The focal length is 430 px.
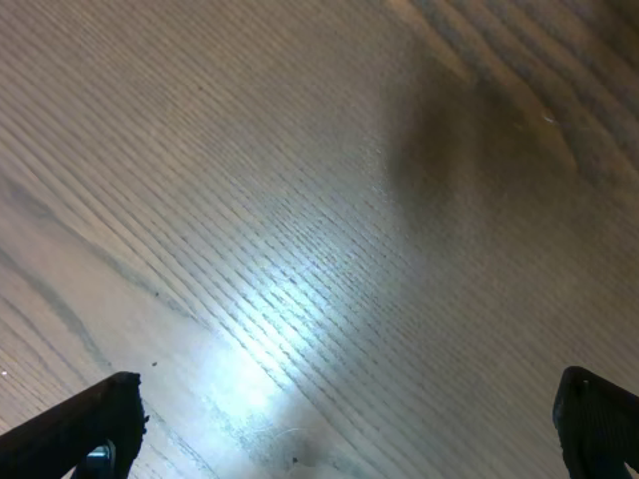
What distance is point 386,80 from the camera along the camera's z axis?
20.0 cm

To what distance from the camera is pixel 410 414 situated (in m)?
0.222

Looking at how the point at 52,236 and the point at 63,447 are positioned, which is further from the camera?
the point at 52,236

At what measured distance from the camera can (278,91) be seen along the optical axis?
21.2 cm

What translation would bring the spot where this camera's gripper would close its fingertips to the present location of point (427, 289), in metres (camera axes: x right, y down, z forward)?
(0.050, -0.009, 0.116)

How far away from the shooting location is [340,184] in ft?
0.697

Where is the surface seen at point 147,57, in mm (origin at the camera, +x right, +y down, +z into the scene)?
(-88, -93, 224)

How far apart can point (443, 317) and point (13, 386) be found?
0.869 ft

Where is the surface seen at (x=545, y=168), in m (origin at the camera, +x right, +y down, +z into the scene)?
(0.103, -0.032, 0.191)

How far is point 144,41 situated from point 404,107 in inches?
5.35

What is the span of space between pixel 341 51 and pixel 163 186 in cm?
11.5

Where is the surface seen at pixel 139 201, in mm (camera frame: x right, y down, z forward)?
(-97, -20, 237)

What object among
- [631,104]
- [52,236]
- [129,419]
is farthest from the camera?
[52,236]

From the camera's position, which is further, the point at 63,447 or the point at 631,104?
the point at 631,104

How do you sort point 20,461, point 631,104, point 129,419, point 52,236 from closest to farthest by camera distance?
point 20,461 < point 129,419 < point 631,104 < point 52,236

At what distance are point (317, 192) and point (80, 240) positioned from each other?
5.48 inches

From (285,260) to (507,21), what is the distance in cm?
15.1

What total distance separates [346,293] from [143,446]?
0.158 meters

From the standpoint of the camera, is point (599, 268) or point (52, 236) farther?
point (52, 236)

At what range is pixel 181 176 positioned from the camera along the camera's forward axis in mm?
229

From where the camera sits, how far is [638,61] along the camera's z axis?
0.177m

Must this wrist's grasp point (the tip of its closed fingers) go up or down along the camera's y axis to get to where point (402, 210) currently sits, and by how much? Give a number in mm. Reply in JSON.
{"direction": "up", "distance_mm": 48}

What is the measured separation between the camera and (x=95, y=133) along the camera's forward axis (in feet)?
0.775

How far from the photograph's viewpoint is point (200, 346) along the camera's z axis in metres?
0.242

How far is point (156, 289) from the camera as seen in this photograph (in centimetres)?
24.3

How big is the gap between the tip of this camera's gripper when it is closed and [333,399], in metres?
0.145

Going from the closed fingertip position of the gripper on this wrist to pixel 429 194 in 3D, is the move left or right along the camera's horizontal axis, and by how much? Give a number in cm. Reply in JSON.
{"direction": "right", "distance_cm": 4.9}
